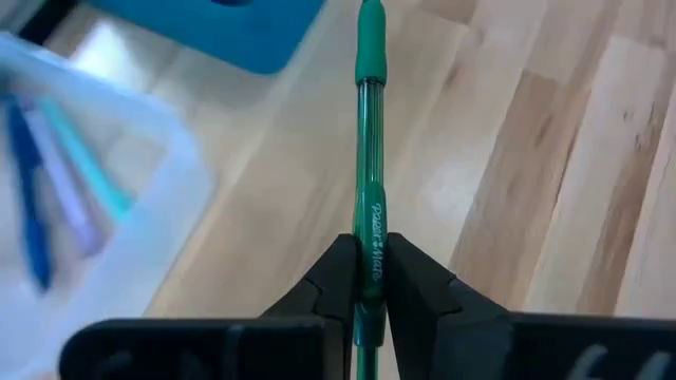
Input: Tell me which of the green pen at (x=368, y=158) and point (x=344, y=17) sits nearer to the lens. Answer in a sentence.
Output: When the green pen at (x=368, y=158) and point (x=344, y=17) are compared by distance to the camera, the closer is the green pen at (x=368, y=158).
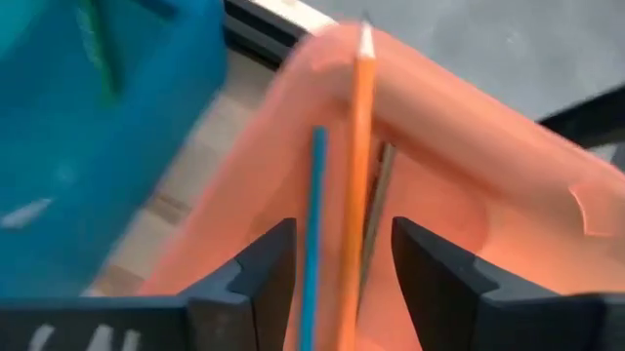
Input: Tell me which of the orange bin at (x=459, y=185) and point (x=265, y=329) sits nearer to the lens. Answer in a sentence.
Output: When the orange bin at (x=459, y=185) and point (x=265, y=329) are compared by distance to the camera, the closer is point (x=265, y=329).
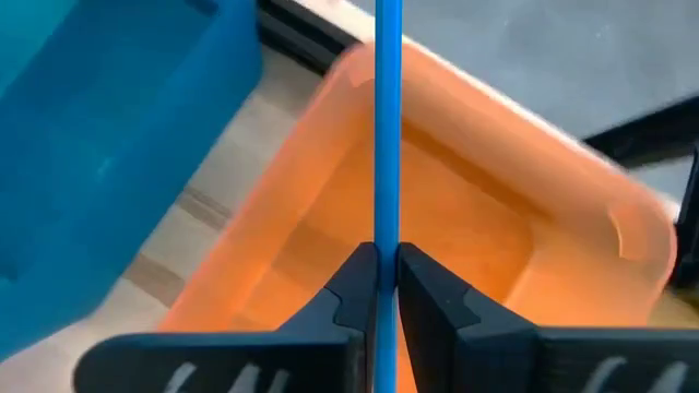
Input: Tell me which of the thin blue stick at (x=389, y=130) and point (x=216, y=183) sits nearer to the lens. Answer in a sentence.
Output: When the thin blue stick at (x=389, y=130) and point (x=216, y=183) are compared by distance to the camera, the closer is the thin blue stick at (x=389, y=130).
